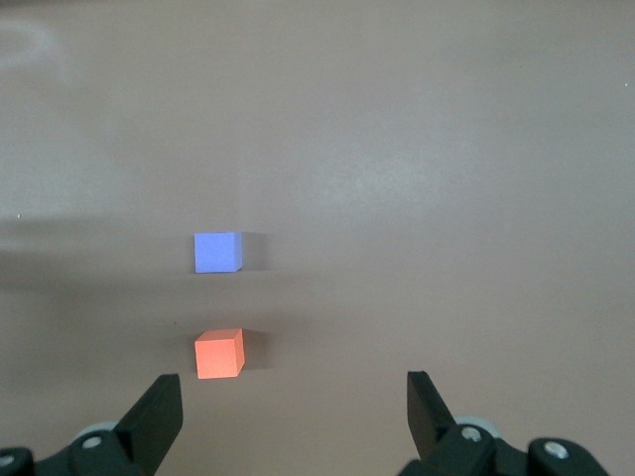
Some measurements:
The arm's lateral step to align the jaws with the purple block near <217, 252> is 14.0cm to the left.
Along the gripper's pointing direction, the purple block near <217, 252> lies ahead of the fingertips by 42.0cm.
